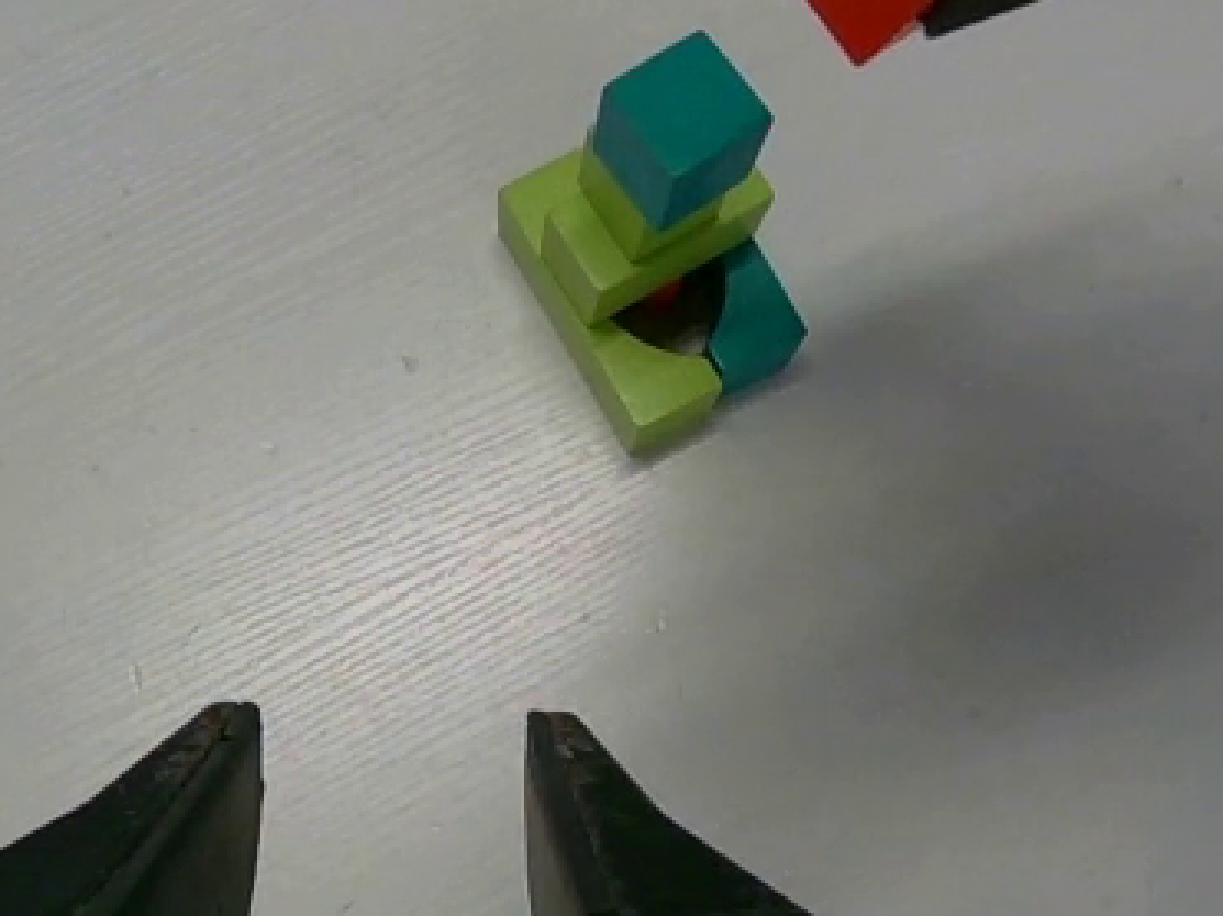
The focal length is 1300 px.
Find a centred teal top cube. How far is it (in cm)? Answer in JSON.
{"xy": [680, 120], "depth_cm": 26.1}
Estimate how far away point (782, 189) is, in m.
0.359
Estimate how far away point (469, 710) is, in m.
0.339
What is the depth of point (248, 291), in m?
0.363
